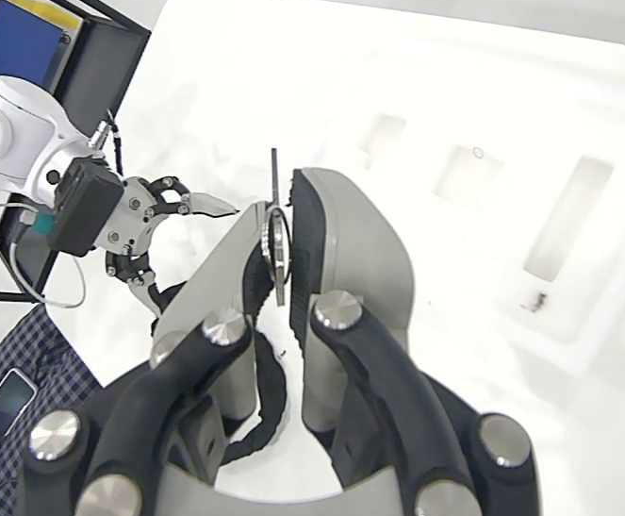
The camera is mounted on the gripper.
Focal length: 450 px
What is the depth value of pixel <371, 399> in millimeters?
around 78mm
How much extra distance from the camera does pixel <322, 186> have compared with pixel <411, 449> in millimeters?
around 46mm
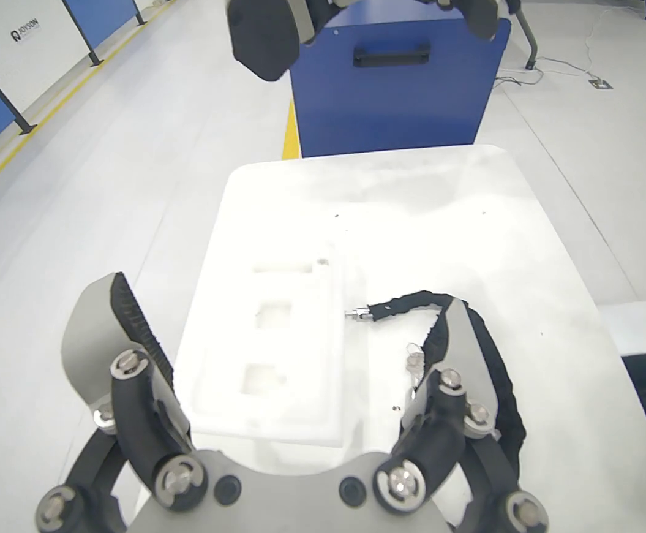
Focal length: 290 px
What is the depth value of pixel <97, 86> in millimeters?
around 2747mm
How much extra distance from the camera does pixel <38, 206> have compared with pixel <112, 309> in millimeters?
around 1574mm
